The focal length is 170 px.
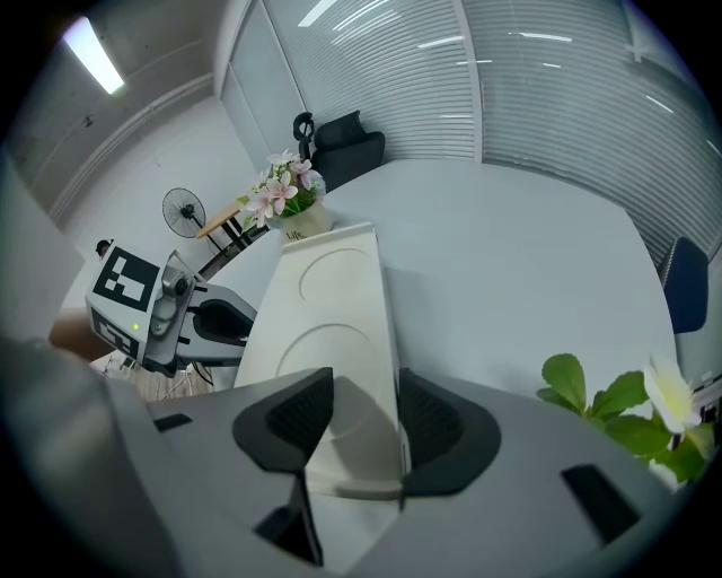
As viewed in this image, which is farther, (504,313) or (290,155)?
(290,155)

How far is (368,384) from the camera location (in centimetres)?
9.8

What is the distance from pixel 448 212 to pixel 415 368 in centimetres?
31.3

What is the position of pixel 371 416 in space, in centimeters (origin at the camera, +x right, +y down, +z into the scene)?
(0.4, 7.5, 8.5)

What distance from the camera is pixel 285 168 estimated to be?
25.3cm

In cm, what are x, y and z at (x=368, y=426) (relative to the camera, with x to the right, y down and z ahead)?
(0.2, 8.0, 8.2)

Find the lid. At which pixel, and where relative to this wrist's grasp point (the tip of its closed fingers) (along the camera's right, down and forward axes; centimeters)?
(333, 306), offset (-2.1, -3.5, 4.1)

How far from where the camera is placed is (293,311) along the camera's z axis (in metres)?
0.156

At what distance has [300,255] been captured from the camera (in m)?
0.217

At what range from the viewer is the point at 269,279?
1.100ft

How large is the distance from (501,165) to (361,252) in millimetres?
717

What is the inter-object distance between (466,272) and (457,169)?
0.503m

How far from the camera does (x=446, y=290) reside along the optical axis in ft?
0.685

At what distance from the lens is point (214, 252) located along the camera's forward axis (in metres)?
2.469

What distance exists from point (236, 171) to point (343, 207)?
10.088 ft

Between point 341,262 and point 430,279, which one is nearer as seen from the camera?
point 341,262

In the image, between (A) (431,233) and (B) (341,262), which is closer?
(B) (341,262)

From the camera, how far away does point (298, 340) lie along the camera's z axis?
5.24 inches
